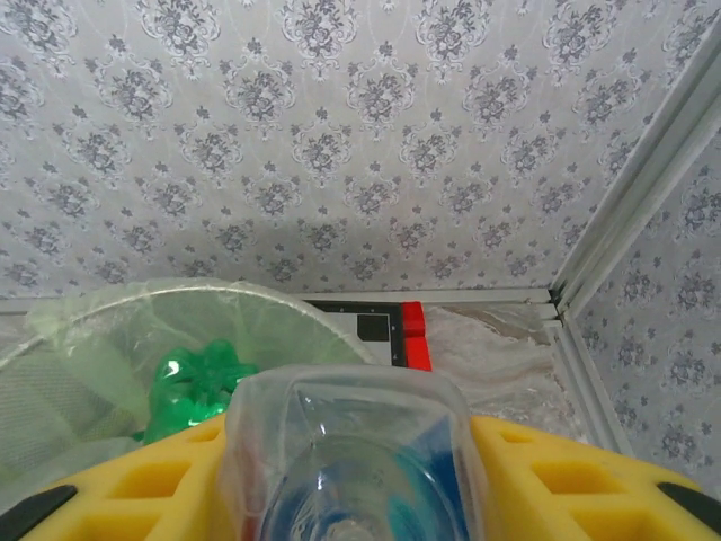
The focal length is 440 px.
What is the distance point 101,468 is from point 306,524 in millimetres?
40

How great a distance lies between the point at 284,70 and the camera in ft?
1.32

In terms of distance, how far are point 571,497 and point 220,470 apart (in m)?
0.05

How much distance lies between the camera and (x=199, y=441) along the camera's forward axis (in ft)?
0.26

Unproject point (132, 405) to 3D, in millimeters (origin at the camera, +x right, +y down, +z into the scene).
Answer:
(-172, 100, 326)

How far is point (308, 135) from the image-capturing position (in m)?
0.46

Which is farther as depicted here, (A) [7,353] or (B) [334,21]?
(B) [334,21]

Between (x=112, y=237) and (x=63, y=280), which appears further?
(x=63, y=280)

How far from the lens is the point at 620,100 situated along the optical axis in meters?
0.45

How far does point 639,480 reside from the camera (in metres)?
0.06

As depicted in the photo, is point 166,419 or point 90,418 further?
point 90,418

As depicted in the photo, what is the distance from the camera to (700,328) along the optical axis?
0.46 metres

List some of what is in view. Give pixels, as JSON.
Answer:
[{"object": "clear bottle", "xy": [349, 450]}]

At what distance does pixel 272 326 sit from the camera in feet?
0.98

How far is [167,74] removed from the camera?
39.9 cm

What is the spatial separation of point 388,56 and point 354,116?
0.07 metres

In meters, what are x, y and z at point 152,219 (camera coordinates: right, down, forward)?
(-0.253, -0.063, 0.529)

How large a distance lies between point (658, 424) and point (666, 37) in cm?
42.0
